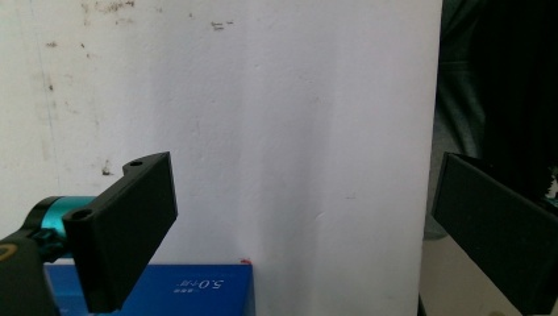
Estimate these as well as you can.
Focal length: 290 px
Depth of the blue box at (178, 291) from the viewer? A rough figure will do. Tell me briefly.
About 204 mm.
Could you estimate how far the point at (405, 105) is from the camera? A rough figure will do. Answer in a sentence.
I'd estimate 216 mm.
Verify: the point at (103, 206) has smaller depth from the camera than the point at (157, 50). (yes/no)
Yes.
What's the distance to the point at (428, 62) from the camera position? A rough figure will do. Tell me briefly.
About 210 mm.
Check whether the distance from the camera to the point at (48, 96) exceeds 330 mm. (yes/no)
No.
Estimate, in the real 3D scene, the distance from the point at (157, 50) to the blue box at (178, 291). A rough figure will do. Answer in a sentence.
I'd say 177 mm.
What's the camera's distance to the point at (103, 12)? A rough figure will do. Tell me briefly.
209 mm, roughly.
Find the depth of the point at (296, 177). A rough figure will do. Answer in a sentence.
The depth is 228 mm.
